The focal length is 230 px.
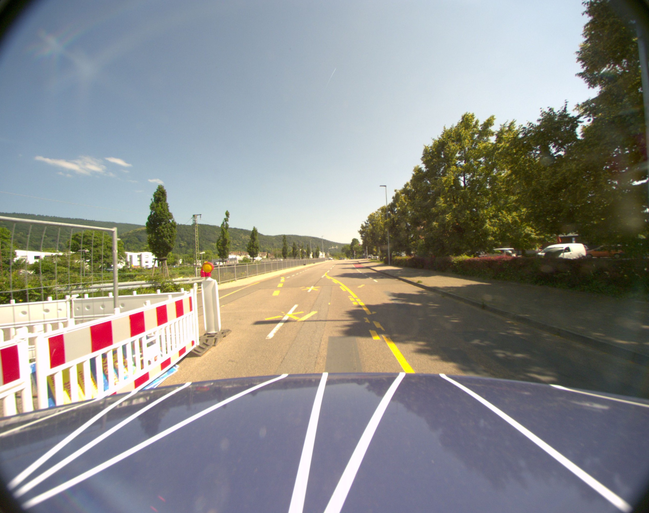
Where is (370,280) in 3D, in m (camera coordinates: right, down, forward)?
(3.01, 1.42, 15.42)

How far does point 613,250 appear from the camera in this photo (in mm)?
6876

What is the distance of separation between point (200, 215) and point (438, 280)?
36.3m

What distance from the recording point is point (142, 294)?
10.2 metres

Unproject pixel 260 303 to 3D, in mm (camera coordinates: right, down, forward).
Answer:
(-2519, 1717, 8793)

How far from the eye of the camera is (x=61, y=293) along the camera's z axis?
8.53 meters

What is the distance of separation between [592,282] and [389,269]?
16.1m

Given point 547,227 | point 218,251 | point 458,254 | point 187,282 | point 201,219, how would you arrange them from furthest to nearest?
1. point 201,219
2. point 218,251
3. point 458,254
4. point 187,282
5. point 547,227

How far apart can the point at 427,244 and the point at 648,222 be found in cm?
1278

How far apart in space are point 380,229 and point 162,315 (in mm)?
42380

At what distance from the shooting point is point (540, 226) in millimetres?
7257

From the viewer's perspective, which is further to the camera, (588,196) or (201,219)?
(201,219)

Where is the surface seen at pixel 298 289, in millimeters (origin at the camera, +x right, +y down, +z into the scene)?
(-1453, 1622, 12112)

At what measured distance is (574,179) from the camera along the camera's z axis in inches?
241

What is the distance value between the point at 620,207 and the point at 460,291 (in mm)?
4696

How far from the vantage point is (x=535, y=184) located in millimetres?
7917

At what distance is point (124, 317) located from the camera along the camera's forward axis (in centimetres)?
384

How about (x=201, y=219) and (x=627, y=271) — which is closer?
(x=627, y=271)

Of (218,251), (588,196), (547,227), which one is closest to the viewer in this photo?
(588,196)

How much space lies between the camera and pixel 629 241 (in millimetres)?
7356

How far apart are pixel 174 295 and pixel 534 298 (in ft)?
47.1

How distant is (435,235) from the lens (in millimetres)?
14836
